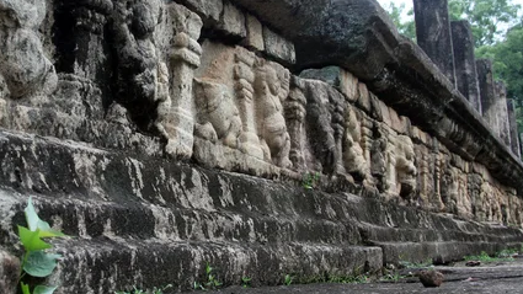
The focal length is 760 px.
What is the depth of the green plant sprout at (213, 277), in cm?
242.0
